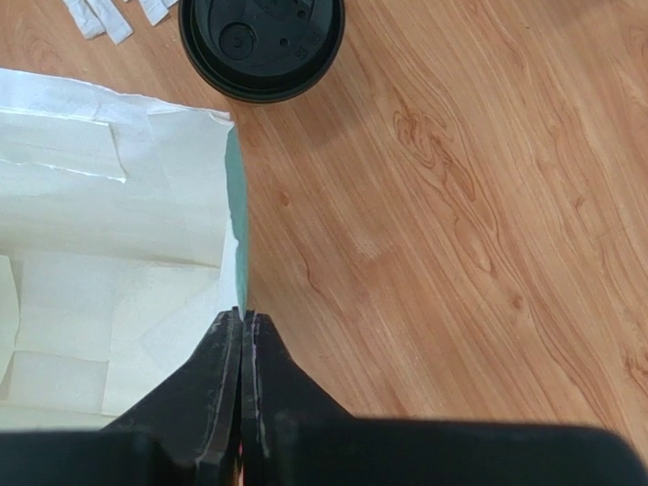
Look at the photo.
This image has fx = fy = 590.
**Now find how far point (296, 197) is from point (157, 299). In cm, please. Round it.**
~12 centimetres

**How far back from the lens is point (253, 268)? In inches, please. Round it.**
~16 inches

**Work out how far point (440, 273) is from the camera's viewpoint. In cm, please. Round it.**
~43 centimetres

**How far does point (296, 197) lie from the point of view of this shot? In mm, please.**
~413 millimetres

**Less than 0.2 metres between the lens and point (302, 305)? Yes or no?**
no

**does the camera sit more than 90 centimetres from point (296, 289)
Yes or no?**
no

